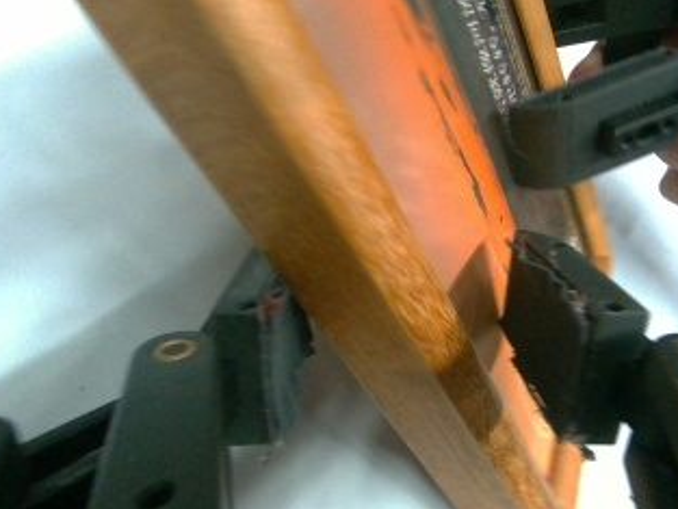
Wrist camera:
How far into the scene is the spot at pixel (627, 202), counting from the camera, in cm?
24.5 centimetres

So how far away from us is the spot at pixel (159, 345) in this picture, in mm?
69 millimetres

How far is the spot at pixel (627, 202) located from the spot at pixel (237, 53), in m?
0.254 metres

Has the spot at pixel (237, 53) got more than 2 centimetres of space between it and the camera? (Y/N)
Y

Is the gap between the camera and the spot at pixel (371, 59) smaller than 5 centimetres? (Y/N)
N

